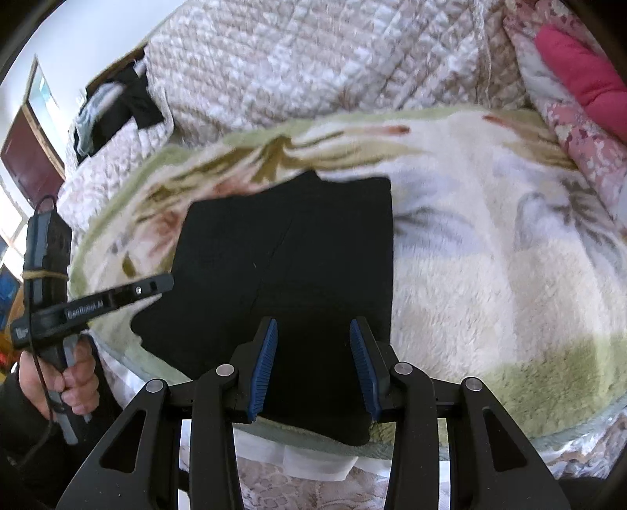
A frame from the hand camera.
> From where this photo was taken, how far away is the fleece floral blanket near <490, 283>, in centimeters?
That's 13.2 centimeters.
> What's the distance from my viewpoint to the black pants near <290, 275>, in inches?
Close to 6.1 inches.
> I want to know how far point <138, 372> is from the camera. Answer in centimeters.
About 18.1 centimeters.
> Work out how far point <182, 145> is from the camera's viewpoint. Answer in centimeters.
That's 54.8 centimeters.
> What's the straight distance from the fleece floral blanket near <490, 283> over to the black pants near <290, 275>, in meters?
About 0.138 meters apart.
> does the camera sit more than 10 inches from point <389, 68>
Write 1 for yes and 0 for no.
1
